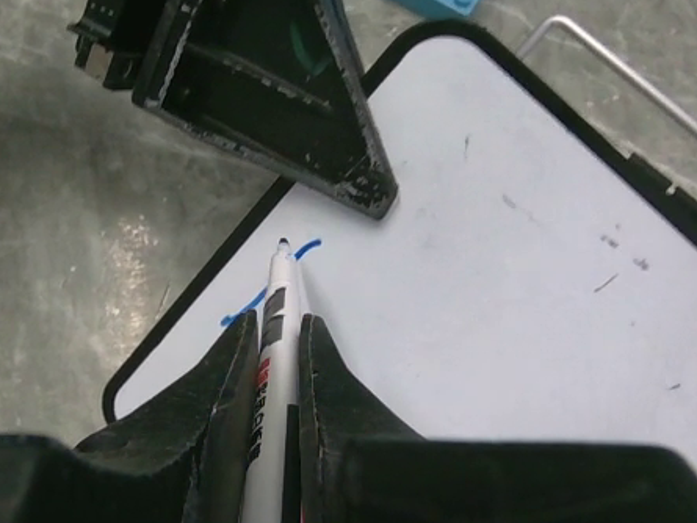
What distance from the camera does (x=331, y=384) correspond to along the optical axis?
10.3 centimetres

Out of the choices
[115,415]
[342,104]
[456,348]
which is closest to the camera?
[342,104]

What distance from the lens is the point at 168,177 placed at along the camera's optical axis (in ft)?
1.08

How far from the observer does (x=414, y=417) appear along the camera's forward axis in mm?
219

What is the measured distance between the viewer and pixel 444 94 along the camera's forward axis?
0.19 metres

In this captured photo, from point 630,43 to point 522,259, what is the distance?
0.24m

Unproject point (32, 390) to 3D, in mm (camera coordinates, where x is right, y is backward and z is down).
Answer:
(-158, -296, 65)

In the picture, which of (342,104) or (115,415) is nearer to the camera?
(342,104)

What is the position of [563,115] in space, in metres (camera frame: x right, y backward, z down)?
(0.062, -0.184, -0.043)

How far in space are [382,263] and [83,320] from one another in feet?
0.59

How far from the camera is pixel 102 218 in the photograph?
1.052 ft

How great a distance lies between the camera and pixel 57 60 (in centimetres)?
34.1

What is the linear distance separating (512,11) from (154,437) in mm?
363

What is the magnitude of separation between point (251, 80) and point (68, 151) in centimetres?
19.1

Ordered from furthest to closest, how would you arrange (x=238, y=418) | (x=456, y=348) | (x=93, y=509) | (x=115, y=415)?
(x=115, y=415)
(x=456, y=348)
(x=238, y=418)
(x=93, y=509)

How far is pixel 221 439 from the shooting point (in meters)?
0.08

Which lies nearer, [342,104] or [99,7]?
[99,7]

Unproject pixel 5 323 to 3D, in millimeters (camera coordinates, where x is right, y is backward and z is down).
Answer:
(-176, -303, 32)

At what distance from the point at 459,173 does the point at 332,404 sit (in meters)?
0.12

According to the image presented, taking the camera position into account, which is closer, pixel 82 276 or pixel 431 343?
pixel 431 343

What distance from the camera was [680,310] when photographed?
7.59 inches

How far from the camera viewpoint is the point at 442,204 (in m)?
0.20
